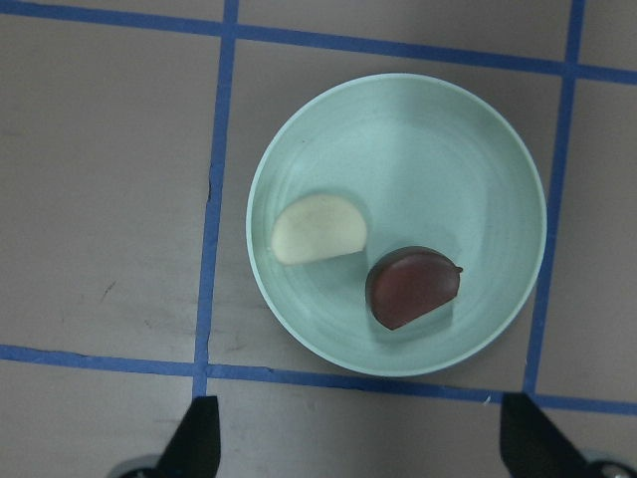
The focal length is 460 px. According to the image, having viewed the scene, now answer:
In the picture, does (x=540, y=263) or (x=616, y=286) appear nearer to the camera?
(x=540, y=263)

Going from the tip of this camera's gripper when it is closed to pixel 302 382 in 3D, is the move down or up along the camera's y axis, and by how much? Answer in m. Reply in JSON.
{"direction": "down", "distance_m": 0.048}

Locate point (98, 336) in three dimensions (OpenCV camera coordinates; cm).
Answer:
(-16.2, 7.1, 33.1)

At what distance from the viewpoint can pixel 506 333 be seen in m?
0.339

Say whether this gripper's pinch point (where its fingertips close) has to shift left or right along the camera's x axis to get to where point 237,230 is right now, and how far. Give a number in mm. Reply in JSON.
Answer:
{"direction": "left", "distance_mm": 73}

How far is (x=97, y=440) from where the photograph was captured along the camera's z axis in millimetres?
337

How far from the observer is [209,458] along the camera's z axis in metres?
0.133

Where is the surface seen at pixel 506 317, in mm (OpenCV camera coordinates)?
(124, 54, 312)

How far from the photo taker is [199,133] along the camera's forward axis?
12.69 inches

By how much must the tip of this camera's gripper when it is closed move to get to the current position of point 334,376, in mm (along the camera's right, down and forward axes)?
(-3, 43, 177)

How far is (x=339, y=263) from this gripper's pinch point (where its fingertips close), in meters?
0.173

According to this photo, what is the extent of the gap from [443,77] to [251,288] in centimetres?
20.2

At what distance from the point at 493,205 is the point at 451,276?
67 millimetres

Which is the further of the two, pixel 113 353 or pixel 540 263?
pixel 113 353

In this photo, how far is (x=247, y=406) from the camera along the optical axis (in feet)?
1.107

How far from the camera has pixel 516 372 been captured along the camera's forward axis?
0.341 m

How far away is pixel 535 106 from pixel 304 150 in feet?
0.552

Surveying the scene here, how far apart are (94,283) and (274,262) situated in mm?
131

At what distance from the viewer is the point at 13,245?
325mm

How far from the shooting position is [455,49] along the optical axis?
322mm

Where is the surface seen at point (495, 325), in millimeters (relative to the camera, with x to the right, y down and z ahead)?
(118, 59, 314)

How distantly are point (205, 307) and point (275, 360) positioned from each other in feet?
0.209

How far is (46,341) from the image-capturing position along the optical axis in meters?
0.330

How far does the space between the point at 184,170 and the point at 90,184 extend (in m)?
0.067
